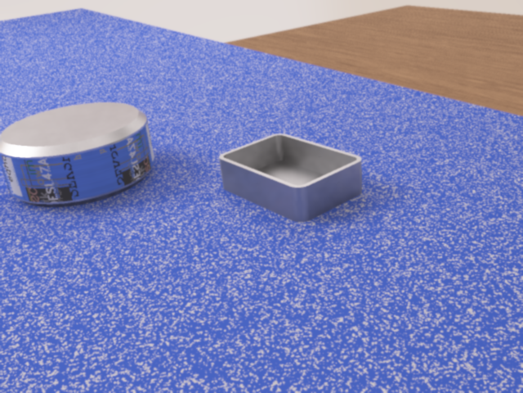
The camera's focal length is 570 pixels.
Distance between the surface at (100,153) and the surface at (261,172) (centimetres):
8.7 centimeters
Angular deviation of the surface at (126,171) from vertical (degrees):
0°
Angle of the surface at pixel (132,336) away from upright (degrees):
90°
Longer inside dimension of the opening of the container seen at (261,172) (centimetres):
6.1 centimeters
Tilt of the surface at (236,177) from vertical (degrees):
0°
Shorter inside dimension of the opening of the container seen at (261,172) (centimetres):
4.2 centimeters
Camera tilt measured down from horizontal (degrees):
26°
